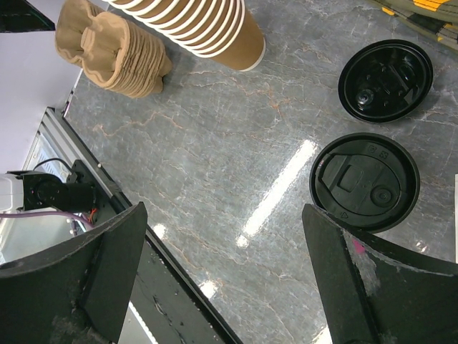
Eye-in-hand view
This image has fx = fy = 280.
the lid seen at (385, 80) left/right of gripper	right
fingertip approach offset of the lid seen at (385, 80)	198 millimetres
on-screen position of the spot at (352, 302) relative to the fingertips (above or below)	below
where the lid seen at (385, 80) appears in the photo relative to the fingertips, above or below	above
